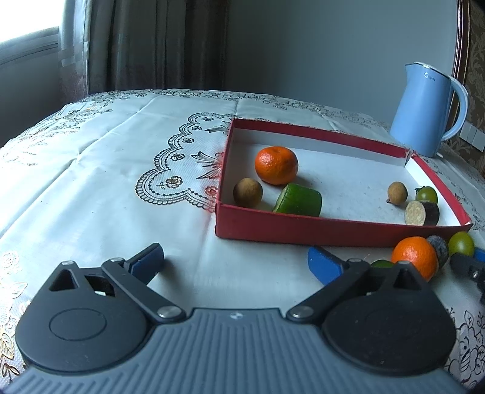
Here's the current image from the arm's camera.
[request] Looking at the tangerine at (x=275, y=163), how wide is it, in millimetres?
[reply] Roughly 44 mm.
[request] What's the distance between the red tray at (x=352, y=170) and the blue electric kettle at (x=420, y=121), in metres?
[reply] Roughly 0.337 m.
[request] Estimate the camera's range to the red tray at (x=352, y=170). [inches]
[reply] Roughly 10.9 in.
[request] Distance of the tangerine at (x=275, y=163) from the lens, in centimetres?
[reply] Roughly 21.3 cm.
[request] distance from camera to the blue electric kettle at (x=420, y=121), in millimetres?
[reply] Roughly 389 mm.
